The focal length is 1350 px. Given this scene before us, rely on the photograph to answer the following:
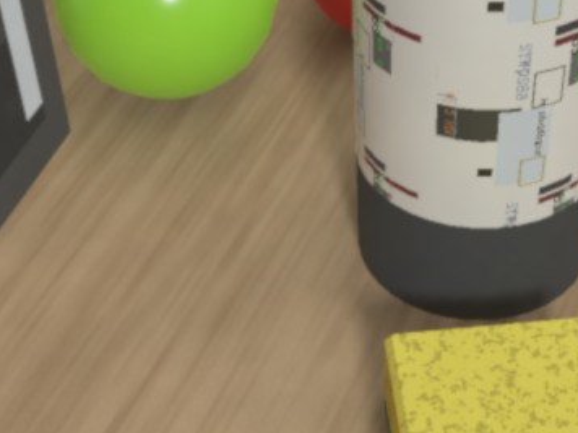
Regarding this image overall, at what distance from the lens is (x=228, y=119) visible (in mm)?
498

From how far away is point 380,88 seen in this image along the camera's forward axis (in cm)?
37.7

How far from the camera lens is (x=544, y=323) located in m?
0.373

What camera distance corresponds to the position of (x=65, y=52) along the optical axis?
1.750ft

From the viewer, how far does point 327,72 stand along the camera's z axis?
20.30 inches

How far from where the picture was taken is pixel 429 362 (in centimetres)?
36.5
